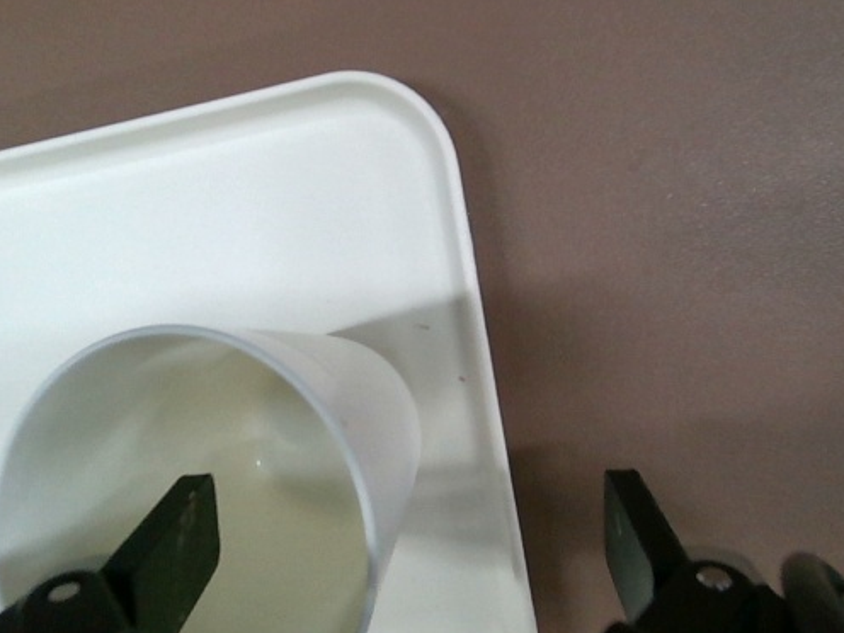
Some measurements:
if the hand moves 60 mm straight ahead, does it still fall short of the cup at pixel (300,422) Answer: Nope
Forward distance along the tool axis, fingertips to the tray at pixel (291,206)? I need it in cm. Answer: 5 cm
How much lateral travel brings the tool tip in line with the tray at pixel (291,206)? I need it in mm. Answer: Left 38 mm
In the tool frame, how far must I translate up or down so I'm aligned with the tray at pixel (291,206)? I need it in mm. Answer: Up 66 mm
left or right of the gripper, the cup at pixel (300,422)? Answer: Left
